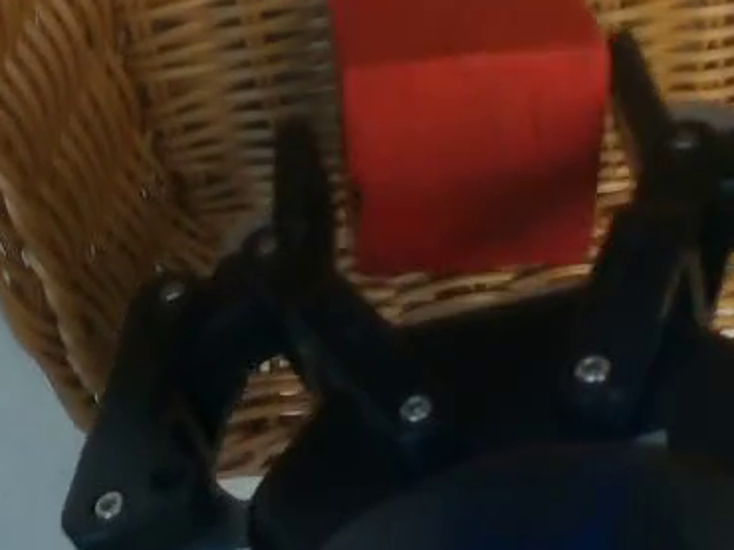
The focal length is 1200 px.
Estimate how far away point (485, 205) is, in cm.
23.9
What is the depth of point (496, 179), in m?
0.235
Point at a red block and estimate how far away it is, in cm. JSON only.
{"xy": [475, 56], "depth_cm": 22.1}
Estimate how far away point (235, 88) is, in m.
0.282
